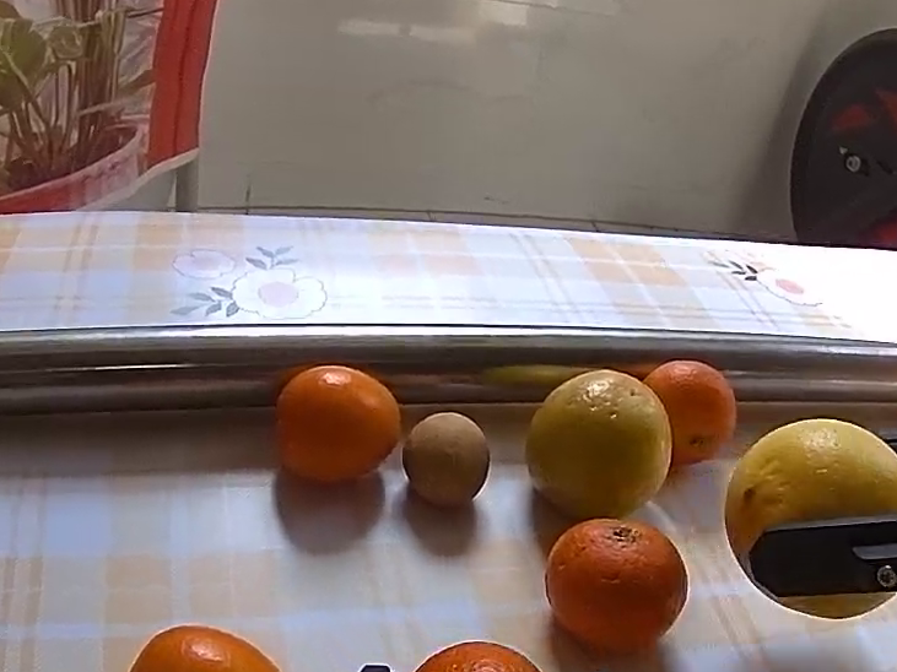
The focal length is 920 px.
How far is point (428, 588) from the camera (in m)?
0.26
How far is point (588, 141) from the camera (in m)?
1.47
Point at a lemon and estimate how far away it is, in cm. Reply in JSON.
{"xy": [601, 437], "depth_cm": 27.6}
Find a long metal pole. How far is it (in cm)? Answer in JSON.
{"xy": [227, 366], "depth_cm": 28.7}
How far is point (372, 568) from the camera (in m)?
0.27
